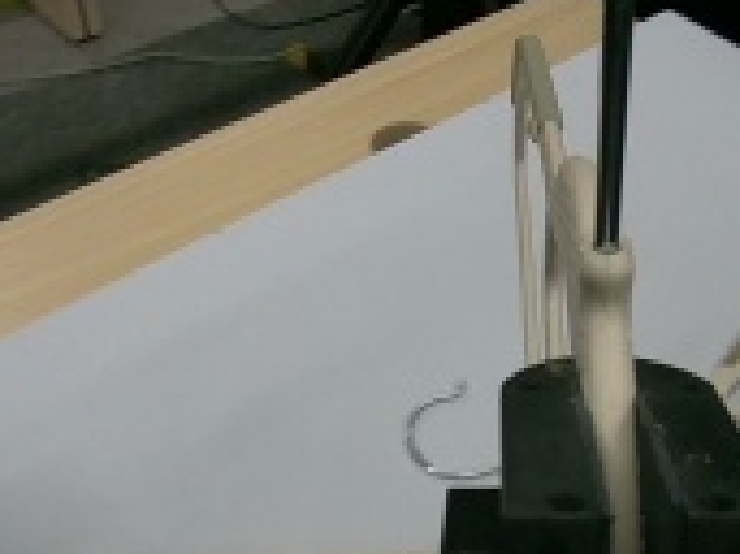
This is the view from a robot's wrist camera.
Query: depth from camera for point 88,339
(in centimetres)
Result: Around 46.4 cm.
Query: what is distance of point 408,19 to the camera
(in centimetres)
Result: 169.6 cm.
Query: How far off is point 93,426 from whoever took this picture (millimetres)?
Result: Approximately 428 mm.
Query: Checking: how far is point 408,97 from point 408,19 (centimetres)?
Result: 110.2 cm or so.
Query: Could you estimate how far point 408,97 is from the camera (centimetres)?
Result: Estimated at 64.4 cm.
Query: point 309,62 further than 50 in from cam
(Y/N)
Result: Y
